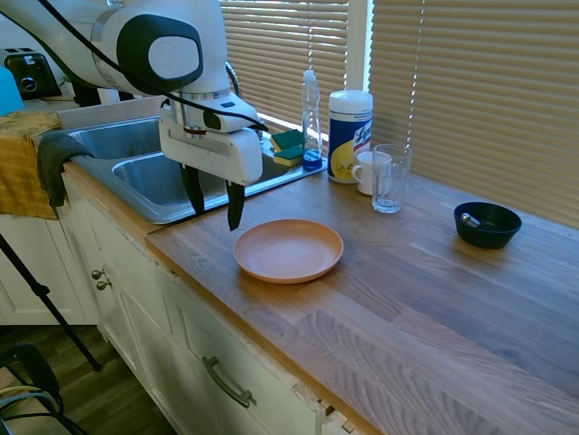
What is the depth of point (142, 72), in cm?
43.6
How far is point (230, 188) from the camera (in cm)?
60.6
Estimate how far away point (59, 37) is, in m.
0.459
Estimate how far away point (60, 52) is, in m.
0.469
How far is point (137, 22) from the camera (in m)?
0.420
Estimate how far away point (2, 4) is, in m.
0.407
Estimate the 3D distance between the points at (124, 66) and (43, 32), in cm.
11.4
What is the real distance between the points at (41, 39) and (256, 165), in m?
0.287
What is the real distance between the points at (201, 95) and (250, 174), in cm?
12.2
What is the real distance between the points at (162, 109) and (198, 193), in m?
0.144
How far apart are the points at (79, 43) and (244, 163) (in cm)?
23.0
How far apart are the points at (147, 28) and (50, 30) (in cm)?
12.8
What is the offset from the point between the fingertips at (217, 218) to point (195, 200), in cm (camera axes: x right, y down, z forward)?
-3.8, -3.1, -0.1
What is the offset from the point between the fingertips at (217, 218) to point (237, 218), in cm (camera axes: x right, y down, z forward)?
4.1, 0.2, -3.3
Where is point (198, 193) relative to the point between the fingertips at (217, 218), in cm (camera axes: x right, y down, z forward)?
-3.3, -4.3, -0.1
